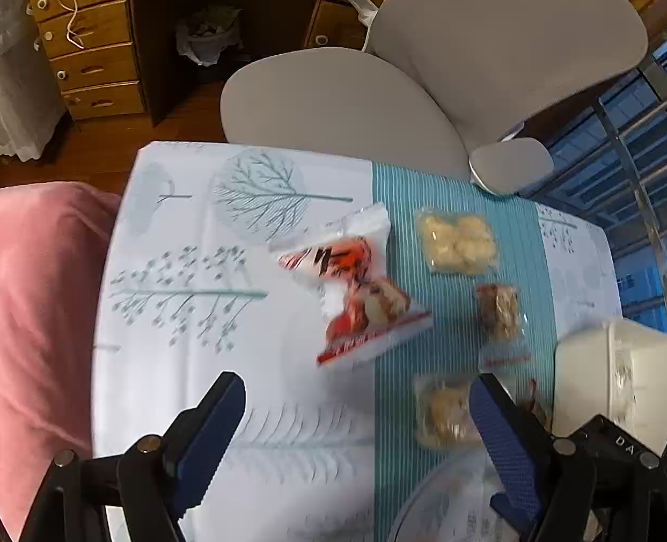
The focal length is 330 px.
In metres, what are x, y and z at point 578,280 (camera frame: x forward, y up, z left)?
(0.359, -0.008, -0.330)

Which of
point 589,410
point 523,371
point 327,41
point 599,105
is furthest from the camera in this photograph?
point 327,41

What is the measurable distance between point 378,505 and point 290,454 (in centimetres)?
8.7

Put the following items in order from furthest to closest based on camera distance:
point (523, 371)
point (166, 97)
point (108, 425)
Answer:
point (166, 97) > point (523, 371) > point (108, 425)

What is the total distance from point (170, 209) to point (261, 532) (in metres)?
0.276

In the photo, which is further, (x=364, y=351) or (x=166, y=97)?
(x=166, y=97)

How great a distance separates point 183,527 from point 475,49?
0.785 metres

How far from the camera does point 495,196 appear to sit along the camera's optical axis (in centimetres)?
35.7

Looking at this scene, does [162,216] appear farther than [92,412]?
Yes

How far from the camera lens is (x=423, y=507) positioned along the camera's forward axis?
0.225m

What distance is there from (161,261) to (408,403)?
0.234 m

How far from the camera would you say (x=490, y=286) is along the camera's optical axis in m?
0.282

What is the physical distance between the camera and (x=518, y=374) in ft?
0.946

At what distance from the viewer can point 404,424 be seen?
9.74 inches

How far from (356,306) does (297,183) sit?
5.73 inches

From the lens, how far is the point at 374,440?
23.8 cm

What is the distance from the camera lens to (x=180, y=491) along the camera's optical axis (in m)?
0.061

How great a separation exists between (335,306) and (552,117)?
0.769 metres

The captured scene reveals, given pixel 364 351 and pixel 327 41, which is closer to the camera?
pixel 364 351

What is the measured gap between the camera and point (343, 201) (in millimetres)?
302

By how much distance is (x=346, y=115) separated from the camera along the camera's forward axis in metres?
0.599

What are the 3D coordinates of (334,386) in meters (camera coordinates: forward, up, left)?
(0.246, -0.089, 0.000)

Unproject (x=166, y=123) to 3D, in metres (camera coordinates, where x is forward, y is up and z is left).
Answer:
(1.023, 0.547, 0.619)
